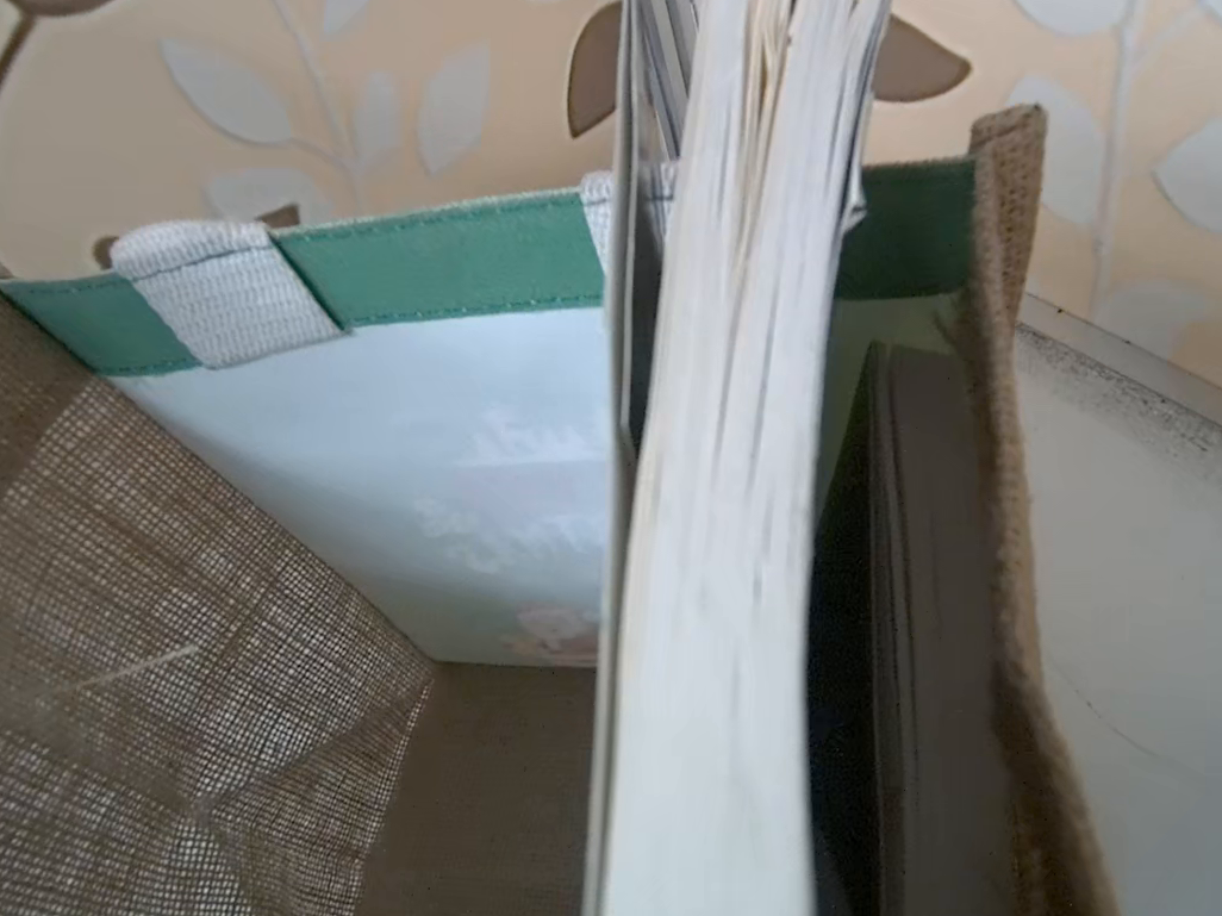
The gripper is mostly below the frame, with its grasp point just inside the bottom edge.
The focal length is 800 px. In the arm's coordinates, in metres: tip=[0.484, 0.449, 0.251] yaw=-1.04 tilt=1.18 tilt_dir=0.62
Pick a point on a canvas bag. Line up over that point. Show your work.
Canvas bag: at (56, 876)
Where the gripper would land: (695, 884)
Error right in the image ~ -0.174 m
Error up in the image ~ 0.024 m
Image right, in the arm's axes = (cos(yaw), sin(yaw)) = (cos(-1.04), sin(-1.04)) = (0.506, -0.862)
Image up, in the arm's axes = (-sin(yaw), cos(yaw)) = (0.862, 0.506)
Move = error right * image right + error up * image up = -0.174 * (0.506, -0.862) + 0.024 * (0.862, 0.506) = (-0.067, 0.162) m
Target = tip + move = (0.484, 0.449) + (-0.067, 0.162) = (0.417, 0.611) m
Distance to move = sqrt((-0.067)**2 + 0.162**2) = 0.175 m
Lined up before the move (within 0.02 m)? 0.175 >= 0.02, so no
